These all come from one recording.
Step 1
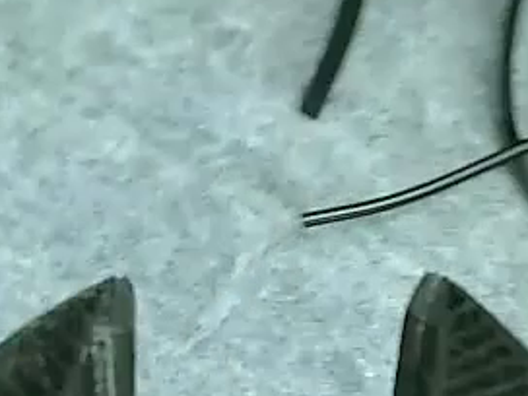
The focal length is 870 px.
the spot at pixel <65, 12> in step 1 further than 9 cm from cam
Yes.
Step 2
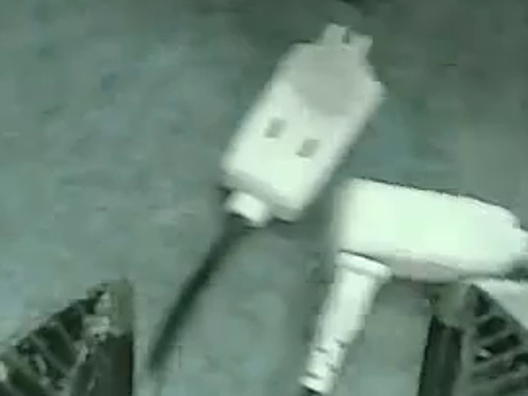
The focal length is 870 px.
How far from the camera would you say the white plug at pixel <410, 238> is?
24.5 cm.
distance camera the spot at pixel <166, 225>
26.8 cm.
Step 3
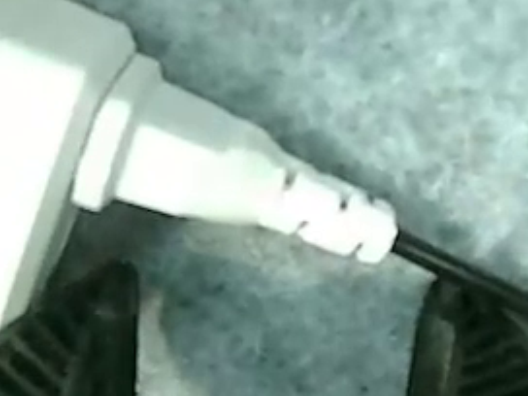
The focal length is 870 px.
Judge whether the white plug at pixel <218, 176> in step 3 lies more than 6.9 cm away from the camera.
Yes.
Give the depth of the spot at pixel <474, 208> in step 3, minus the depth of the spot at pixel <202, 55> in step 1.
-7.8 cm.
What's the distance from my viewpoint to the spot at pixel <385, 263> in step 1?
21.5 cm.
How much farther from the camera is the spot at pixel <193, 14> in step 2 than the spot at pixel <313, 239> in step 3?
17.4 cm.
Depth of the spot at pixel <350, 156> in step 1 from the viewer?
20.7 cm.
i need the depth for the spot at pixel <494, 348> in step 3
10.6 cm.
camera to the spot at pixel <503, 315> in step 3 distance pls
11.4 cm.
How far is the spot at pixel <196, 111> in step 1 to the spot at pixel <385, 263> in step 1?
5.9 cm.
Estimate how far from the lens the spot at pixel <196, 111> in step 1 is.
20.1 cm.
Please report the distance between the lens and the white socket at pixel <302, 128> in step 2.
26.1 cm.
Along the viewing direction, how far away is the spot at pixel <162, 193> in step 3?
11.0 cm.
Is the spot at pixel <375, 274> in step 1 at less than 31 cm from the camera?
Yes.
